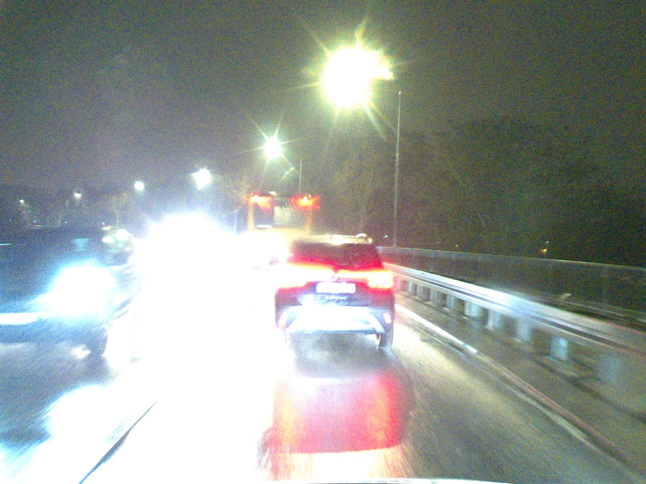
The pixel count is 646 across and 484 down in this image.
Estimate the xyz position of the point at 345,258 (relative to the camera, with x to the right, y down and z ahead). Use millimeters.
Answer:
(277, 200, 8193)

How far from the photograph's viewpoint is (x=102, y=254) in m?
9.21

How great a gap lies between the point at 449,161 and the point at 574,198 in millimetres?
7087

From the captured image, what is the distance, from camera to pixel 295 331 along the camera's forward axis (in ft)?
26.8

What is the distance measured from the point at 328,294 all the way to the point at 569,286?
7.83 metres

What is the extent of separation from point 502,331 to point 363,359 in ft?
9.58

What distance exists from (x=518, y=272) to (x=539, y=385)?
1043 cm

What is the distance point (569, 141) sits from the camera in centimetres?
3338

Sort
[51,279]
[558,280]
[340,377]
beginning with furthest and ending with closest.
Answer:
1. [558,280]
2. [51,279]
3. [340,377]

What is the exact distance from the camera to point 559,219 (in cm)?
3382

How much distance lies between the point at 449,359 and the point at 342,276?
5.40ft

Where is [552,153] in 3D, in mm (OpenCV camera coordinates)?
(11662, -4286, 32636)

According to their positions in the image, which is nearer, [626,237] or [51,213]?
[51,213]

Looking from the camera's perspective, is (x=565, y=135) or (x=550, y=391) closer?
(x=550, y=391)

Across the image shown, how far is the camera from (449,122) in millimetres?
41923

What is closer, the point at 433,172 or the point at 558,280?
the point at 558,280

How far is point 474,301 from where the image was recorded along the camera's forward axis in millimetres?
11602

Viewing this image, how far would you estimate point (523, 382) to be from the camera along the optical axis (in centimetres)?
677

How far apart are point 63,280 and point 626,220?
2832 centimetres

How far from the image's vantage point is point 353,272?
826 centimetres

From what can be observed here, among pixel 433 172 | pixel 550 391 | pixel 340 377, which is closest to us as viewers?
pixel 550 391

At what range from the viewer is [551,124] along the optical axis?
3302 cm

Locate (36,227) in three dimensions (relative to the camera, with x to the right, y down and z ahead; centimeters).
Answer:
(-374, -18, 872)
